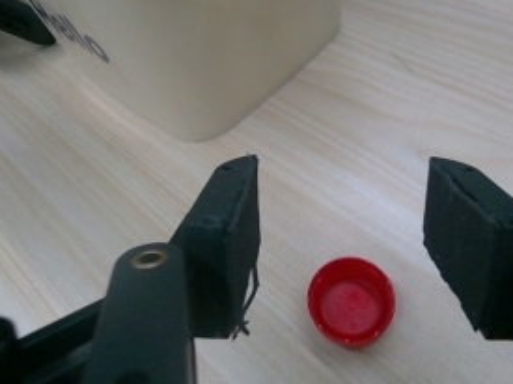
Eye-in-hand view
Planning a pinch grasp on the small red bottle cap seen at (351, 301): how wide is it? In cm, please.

3.3cm.

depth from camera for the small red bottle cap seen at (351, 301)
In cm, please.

15.9cm.

